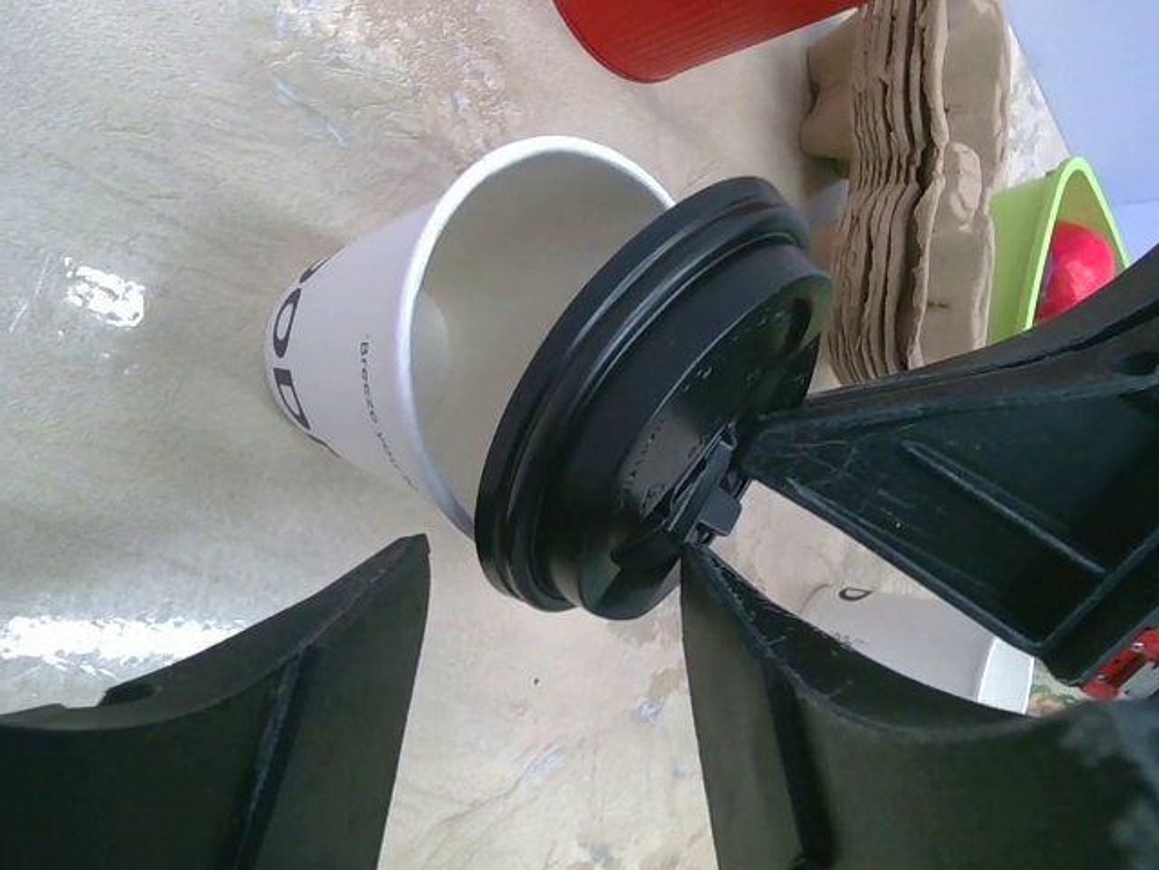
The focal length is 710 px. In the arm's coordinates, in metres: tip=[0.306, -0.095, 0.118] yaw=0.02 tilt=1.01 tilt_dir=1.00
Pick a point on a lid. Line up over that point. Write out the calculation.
Lid: at (690, 336)
Spot straight below the gripper: (552, 557)
Gap right in the picture: about -0.003 m
Gap up in the picture: about 0.043 m
Picture right, in the arm's axes = (cos(yaw), sin(yaw)) = (cos(0.02), sin(0.02)) = (1.000, 0.020)
Picture up, in the arm's axes = (-sin(yaw), cos(yaw)) = (-0.020, 1.000)
Move = gap right * picture right + gap up * picture up = -0.003 * (1.000, 0.020) + 0.043 * (-0.020, 1.000) = (-0.004, 0.043) m
Target = tip + move = (0.306, -0.095) + (-0.004, 0.043) = (0.302, -0.052) m
Distance to move = sqrt((-0.004)^2 + 0.043^2) = 0.043 m
Lined up to begin with (within 0.02 m)? 0.043 >= 0.02, so no
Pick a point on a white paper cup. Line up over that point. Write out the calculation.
White paper cup: at (915, 635)
Spot straight below the gripper: (552, 557)
Gap right in the picture: about 0.289 m
Gap up in the picture: about -0.094 m
Picture right, in the arm's axes = (cos(yaw), sin(yaw)) = (cos(0.02), sin(0.02)) = (1.000, 0.020)
Picture up, in the arm's axes = (-sin(yaw), cos(yaw)) = (-0.020, 1.000)
Move = gap right * picture right + gap up * picture up = 0.289 * (1.000, 0.020) + (-0.094) * (-0.020, 1.000) = (0.291, -0.088) m
Target = tip + move = (0.306, -0.095) + (0.291, -0.088) = (0.597, -0.183) m
Distance to move = sqrt(0.291^2 + (-0.088)^2) = 0.304 m
Lined up to begin with (within 0.02 m)? 0.304 >= 0.02, so no
